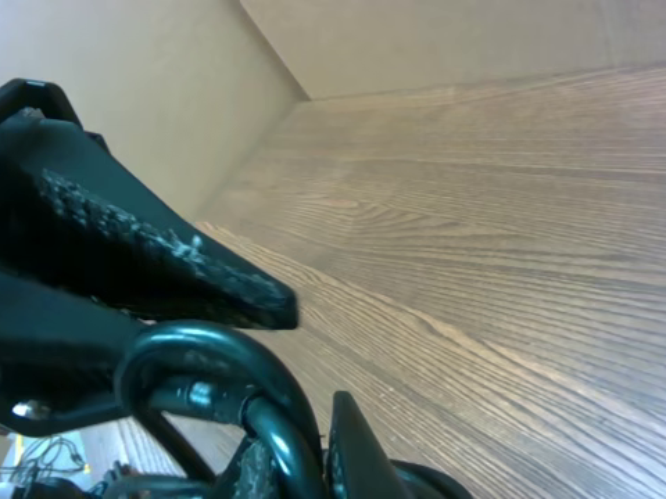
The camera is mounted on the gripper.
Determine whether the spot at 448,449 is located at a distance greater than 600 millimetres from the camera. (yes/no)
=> no
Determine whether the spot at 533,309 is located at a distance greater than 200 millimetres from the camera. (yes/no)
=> yes
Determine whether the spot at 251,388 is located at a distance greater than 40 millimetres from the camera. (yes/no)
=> yes
